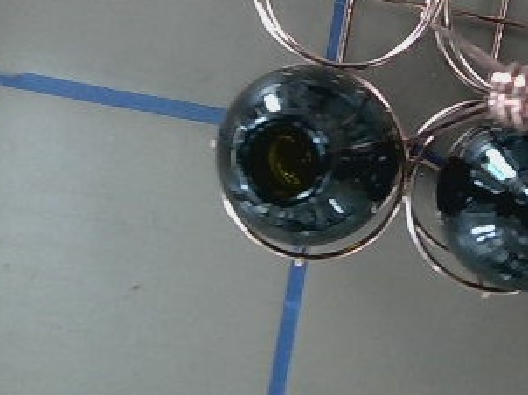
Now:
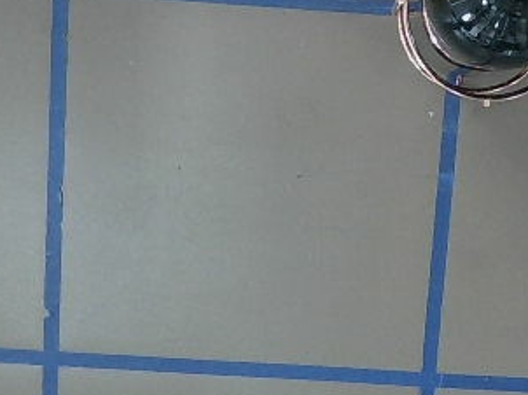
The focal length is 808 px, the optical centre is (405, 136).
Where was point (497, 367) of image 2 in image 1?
out of view
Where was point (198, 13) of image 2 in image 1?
[43, 105]
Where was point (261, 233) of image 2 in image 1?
[89, 343]
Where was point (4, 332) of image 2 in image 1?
out of view
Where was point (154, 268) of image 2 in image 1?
out of view
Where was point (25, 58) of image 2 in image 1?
out of view
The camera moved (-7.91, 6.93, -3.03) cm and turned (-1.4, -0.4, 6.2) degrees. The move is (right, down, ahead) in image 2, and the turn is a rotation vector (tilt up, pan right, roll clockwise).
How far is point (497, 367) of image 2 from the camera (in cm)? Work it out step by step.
Match in image 1: out of view, so can't triangulate
Depth: about 53.4 cm
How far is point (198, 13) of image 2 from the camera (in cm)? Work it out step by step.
Match in image 1: (43, 105)
Lens distortion: small
Without the rotation = (43, 105) rotated by (1.4, 0.4, -6.2) degrees = (47, 124)
Disparity in x = 47 - 198 = -151 px
Pixels from centre = 47 - 405 = -358 px
Depth = (focal length * move right - pixels from centre * move ahead) / disparity = (808 * (-7.91) - (-358) * (-3.03)) / (-151) = (-6391.28 - 1084.74) / (-151) = -7476.02 / (-151) = 49.5 cm
